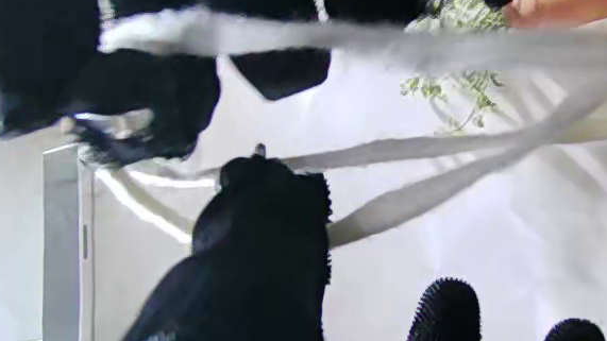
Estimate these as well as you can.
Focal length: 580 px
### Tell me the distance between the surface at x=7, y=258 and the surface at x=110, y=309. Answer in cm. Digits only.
14.2

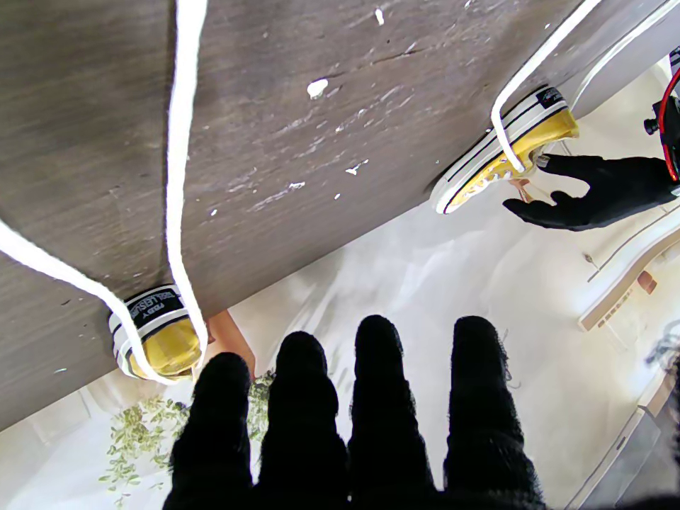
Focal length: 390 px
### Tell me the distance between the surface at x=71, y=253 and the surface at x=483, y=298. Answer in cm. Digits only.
67.4

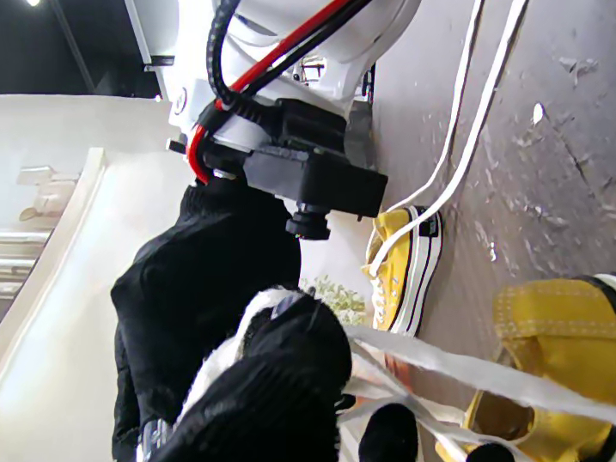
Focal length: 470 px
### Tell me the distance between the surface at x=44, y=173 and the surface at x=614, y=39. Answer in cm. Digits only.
86.9

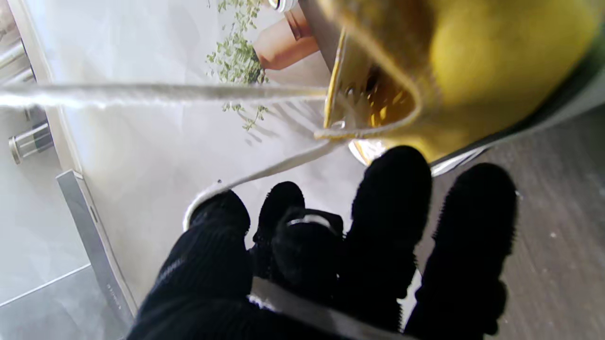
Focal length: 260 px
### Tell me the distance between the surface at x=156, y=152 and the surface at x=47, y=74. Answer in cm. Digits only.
29.9

